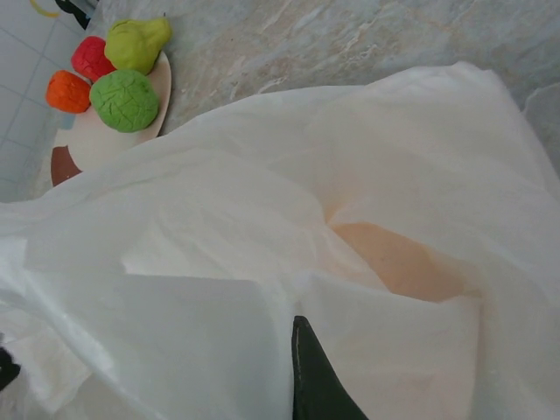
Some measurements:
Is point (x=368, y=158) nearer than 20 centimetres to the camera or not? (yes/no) no
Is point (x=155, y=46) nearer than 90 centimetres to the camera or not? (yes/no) yes
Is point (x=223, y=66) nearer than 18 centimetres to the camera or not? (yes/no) no
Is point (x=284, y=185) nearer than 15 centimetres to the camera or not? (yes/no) no
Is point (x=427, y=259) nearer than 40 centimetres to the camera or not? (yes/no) yes
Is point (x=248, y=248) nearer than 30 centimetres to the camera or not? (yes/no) yes
